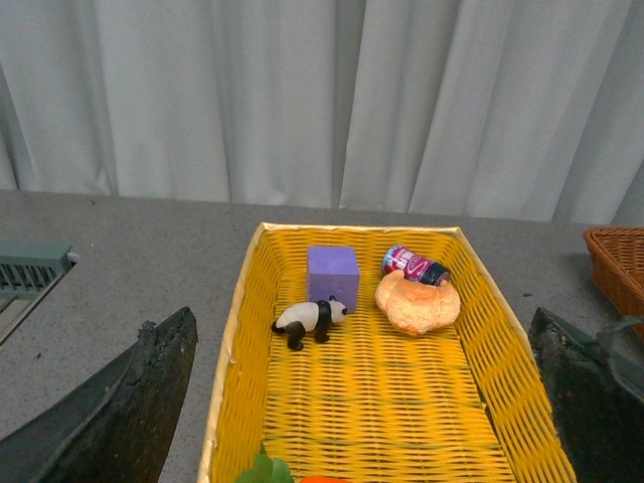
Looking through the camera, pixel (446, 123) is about 24.6 in away.
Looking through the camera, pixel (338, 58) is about 23.6 in away.
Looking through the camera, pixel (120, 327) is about 18.4 in away.
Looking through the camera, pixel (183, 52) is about 23.2 in away.
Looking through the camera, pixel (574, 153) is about 26.2 in away.
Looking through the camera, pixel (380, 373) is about 16.5 in away.
